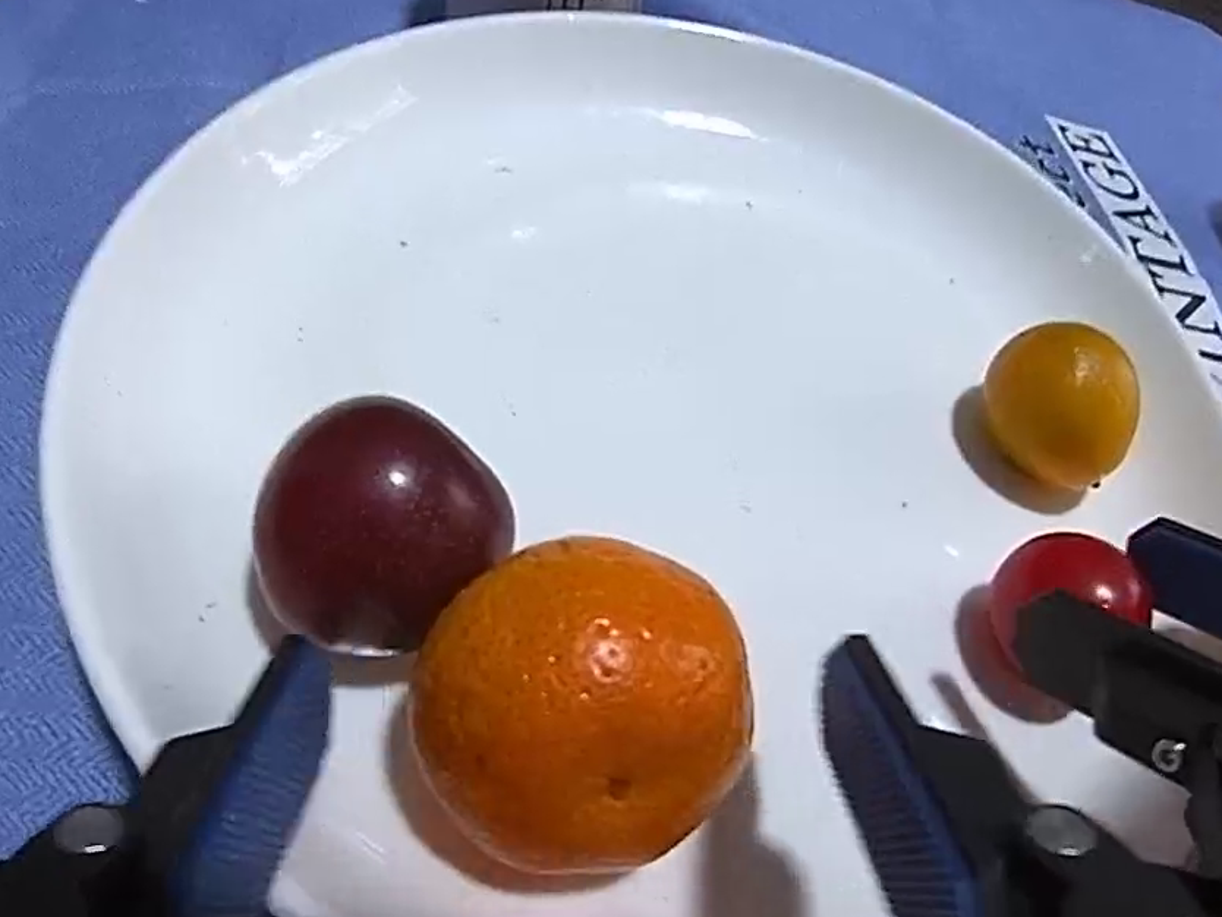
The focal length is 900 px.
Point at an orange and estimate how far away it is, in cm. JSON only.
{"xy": [582, 681], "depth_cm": 10.2}
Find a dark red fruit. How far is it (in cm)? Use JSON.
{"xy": [378, 516], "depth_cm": 12.3}
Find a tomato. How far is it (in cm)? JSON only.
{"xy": [1054, 563], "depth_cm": 14.7}
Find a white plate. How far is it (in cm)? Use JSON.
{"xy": [704, 284], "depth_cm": 21.7}
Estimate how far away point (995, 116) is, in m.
0.32
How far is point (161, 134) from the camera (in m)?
0.23
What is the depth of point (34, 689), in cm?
13.8
